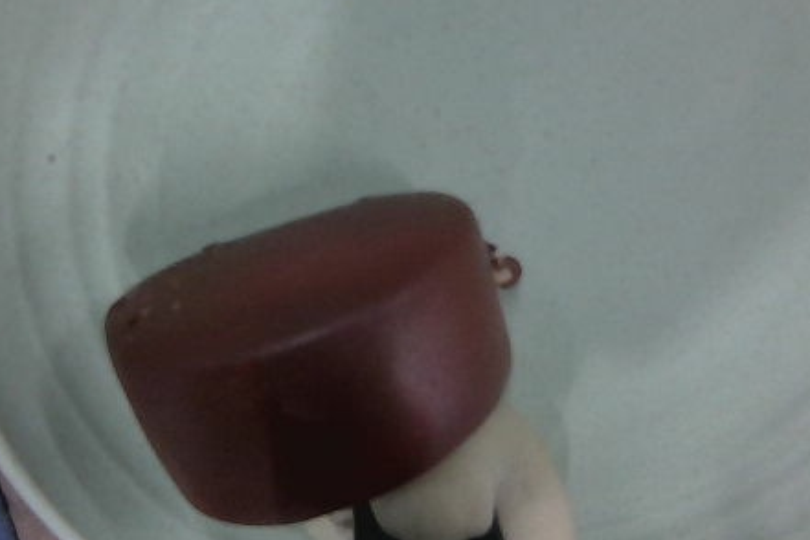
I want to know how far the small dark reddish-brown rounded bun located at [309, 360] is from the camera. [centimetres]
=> 11.7 centimetres.
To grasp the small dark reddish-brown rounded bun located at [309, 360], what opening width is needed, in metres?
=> 0.058 metres.
